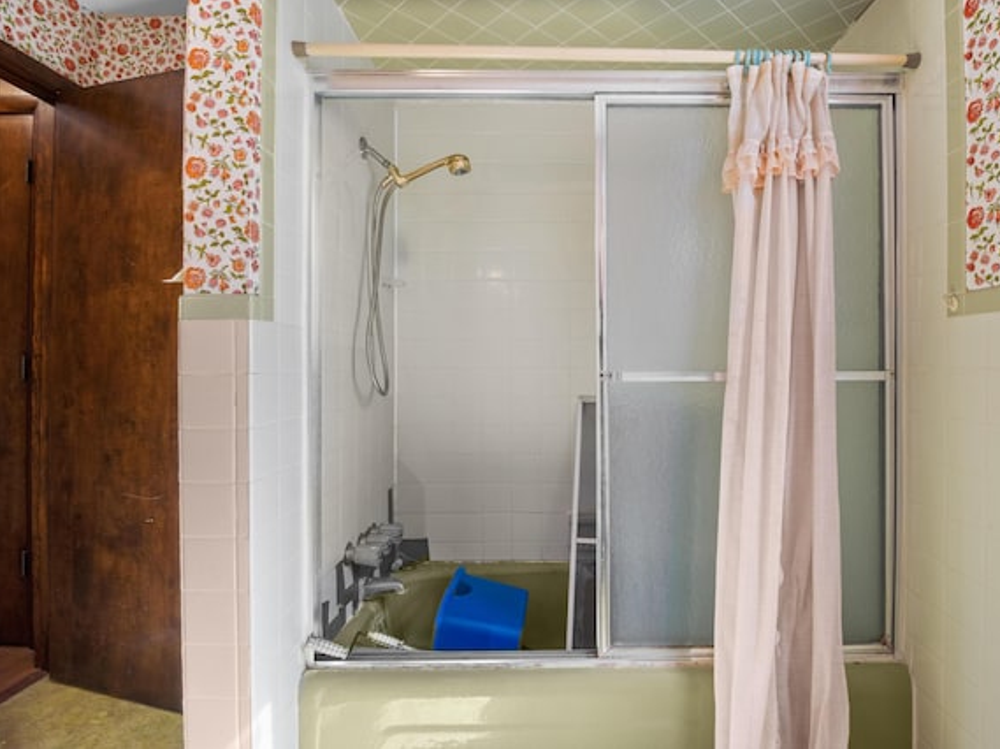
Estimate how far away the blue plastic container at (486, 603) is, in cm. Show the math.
Edge pixels: (437, 609), (527, 609)
True size ≈ 27.8 cm
Size in the image = 527 - 437 = 90 px
Focal length ≈ 580 px
Depth = focal length * true size / size in the image = 580 * 27.8 / 90 = 179.2 cm
